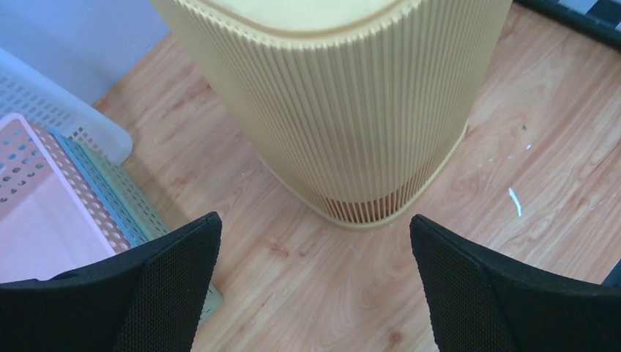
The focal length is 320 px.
The large container at (346,78) lies to the gripper's right.
The camera sees the large container at (346,78) at a depth of 14 cm.
